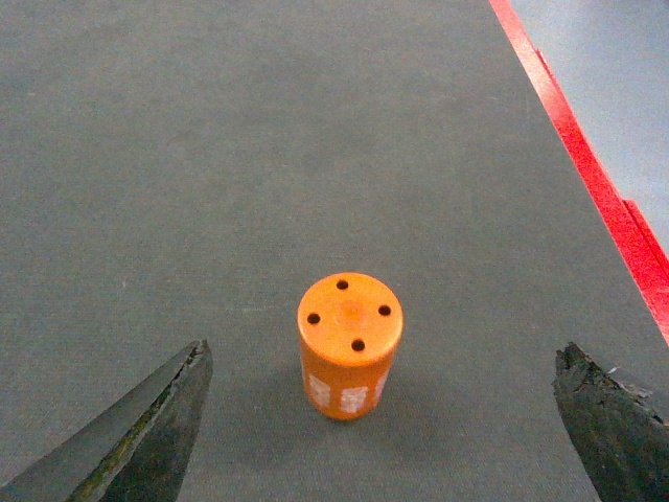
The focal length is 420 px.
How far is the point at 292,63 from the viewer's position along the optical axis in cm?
48.8

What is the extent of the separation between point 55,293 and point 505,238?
0.319 metres

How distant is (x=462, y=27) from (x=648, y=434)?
2.034ft

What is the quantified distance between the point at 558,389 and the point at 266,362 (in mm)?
180

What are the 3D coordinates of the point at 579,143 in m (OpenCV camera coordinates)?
(0.236, -0.115, 0.412)

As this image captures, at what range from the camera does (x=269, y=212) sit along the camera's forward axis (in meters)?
0.328

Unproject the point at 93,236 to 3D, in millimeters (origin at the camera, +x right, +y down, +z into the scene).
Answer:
(-180, -17, 304)

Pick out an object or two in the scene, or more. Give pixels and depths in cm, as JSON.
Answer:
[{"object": "orange cap", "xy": [350, 346], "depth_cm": 17.0}]

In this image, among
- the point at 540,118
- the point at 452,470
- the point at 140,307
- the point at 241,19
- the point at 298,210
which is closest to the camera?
the point at 452,470

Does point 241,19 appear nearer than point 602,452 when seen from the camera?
No

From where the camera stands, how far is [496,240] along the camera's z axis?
0.322 m

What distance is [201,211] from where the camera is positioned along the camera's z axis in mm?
326

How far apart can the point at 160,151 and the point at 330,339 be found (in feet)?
0.938

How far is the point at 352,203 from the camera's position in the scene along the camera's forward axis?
0.339m

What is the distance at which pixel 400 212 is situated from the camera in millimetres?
335

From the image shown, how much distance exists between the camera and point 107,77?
451mm

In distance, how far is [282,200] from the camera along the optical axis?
0.338m

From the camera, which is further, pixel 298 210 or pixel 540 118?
pixel 540 118
